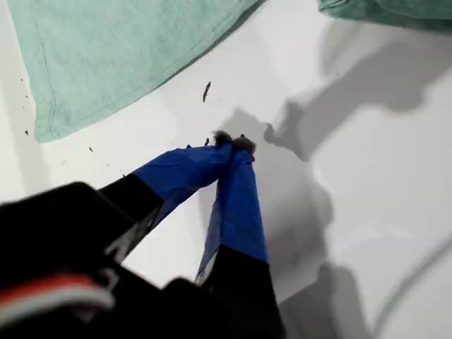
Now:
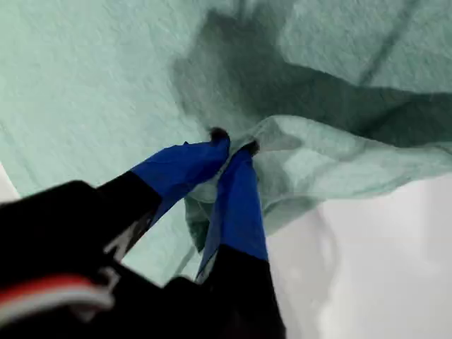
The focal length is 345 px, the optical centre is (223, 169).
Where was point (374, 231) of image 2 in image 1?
out of view
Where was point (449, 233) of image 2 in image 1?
out of view
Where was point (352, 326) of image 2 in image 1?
[435, 149]
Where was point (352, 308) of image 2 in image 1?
[443, 105]
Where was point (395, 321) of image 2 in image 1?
out of view
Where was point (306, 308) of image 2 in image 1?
[358, 118]
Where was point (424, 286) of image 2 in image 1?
out of view
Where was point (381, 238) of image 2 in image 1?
out of view
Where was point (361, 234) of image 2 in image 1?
out of view
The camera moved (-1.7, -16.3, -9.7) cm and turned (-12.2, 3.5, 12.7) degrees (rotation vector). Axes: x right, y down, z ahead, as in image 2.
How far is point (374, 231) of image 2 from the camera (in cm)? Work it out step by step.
Match in image 1: out of view, so can't triangulate
Depth by eye: about 19.8 cm
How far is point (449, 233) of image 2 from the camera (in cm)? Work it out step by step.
Match in image 1: out of view, so can't triangulate
Depth by eye: about 18.5 cm
